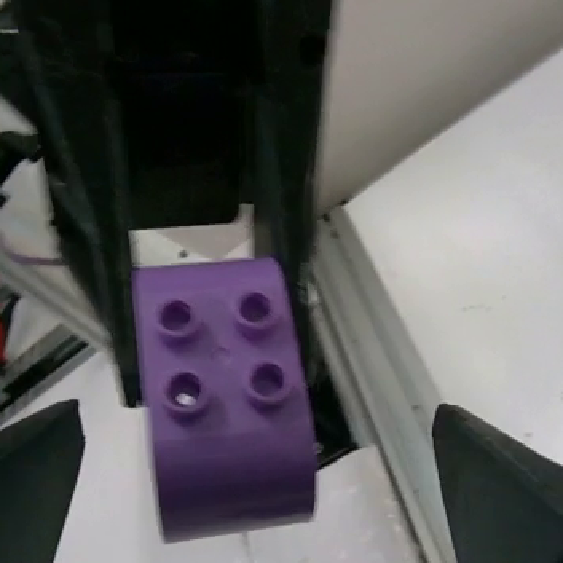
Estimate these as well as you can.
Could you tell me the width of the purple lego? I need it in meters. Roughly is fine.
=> around 0.03 m
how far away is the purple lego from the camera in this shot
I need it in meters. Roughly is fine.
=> around 0.13 m
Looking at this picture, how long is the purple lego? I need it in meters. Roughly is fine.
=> around 0.06 m
